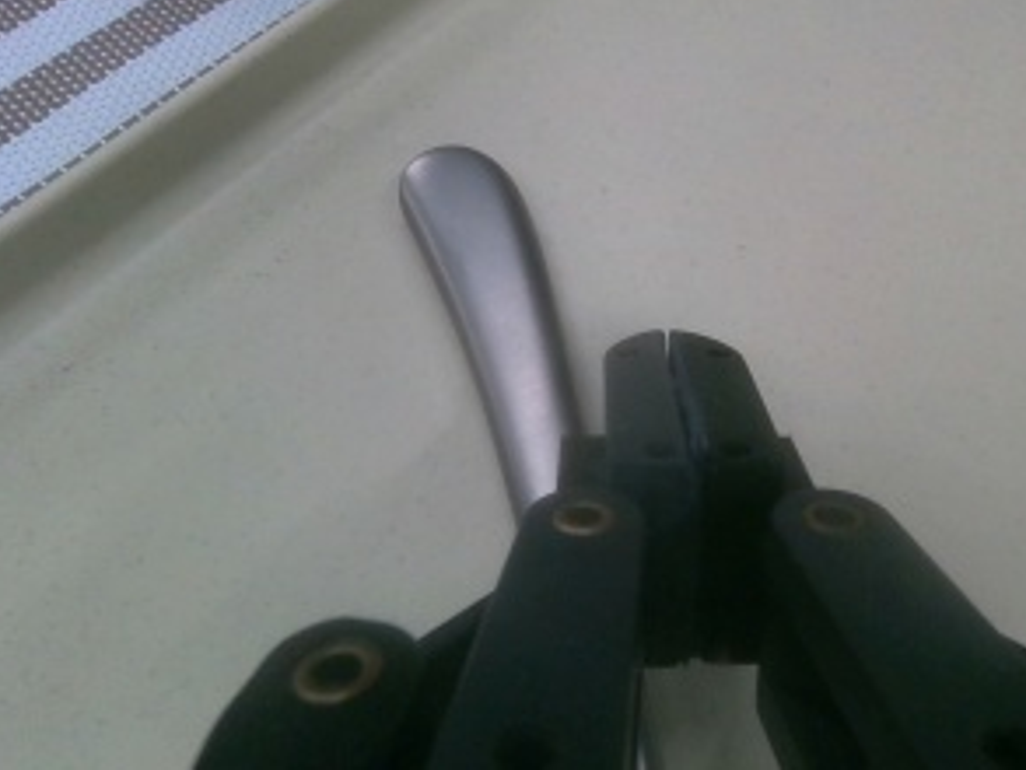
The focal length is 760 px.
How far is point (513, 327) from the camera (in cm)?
11.8
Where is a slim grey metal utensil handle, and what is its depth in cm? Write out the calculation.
Pixel: (460, 197)
Opposite edges: (458, 339), (550, 305)
Span in the image = √((550 - 458)² + (339 - 305)²) = 98 px
True span ≈ 1.5 cm
Depth = focal length · true span / span in the image = 760 · 1.5 / 98 = 11.6 cm
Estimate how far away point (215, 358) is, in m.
0.115
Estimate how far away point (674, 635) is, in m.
0.077
